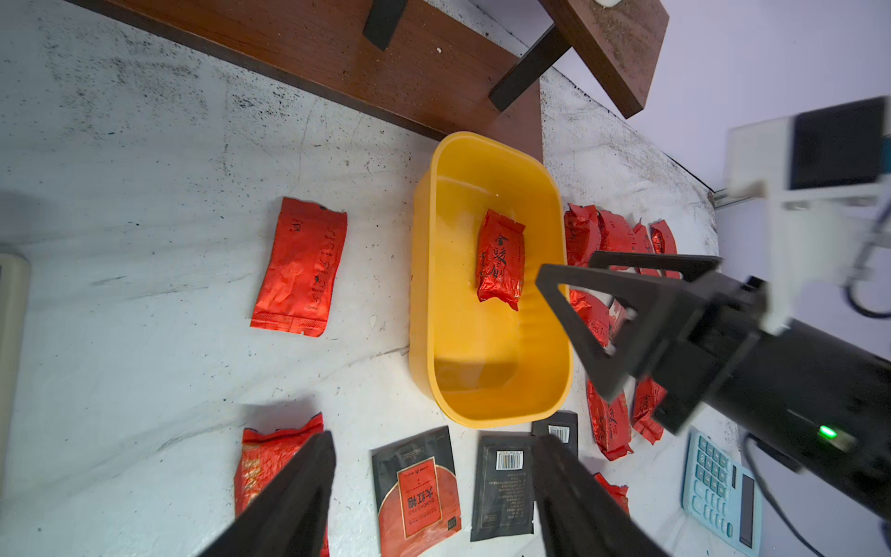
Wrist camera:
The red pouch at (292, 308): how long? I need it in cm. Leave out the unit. 10.3
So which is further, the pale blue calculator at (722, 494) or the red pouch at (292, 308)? pale blue calculator
